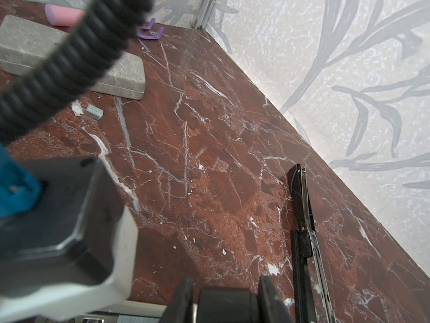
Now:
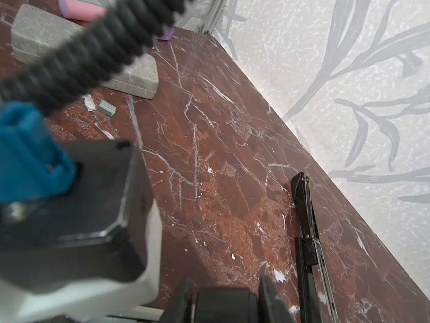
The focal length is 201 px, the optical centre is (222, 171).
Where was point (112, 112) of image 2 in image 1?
[99, 115]
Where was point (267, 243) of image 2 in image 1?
[261, 237]
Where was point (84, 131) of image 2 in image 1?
[71, 135]
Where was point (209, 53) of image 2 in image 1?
[201, 49]
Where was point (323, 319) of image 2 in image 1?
[318, 311]
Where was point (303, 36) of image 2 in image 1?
[297, 24]
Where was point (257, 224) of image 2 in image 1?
[251, 218]
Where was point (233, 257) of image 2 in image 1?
[223, 252]
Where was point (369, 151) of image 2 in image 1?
[370, 138]
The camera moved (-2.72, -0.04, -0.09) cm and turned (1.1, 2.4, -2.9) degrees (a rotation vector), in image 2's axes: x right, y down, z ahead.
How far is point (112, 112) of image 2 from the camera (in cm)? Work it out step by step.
Match in image 1: (99, 115)
Lens distortion: small
Corrected for the turn = (99, 115) rotated by (-1.1, -2.4, 2.9) degrees = (91, 111)
Parallax in x = 91 - 112 = -21 px
Pixels from centre = 91 - 222 = -131 px
Depth = (focal length * move right - pixels from centre * move ahead) / parallax = (201 * (-2.72) - (-131) * (-0.09)) / (-21) = (-546.72 - 11.79) / (-21) = -558.51 / (-21) = 26.6 cm
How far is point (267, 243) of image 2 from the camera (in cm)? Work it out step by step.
Match in image 1: (261, 237)
Lens distortion: small
Corrected for the turn = (261, 237) rotated by (-1.1, -2.4, 2.9) degrees = (249, 243)
Parallax in x = 249 - 267 = -18 px
Pixels from centre = 249 - 222 = 27 px
Depth = (focal length * move right - pixels from centre * move ahead) / parallax = (201 * (-2.72) - 27 * (-0.09)) / (-18) = (-546.72 - (-2.43)) / (-18) = -544.29 / (-18) = 30.2 cm
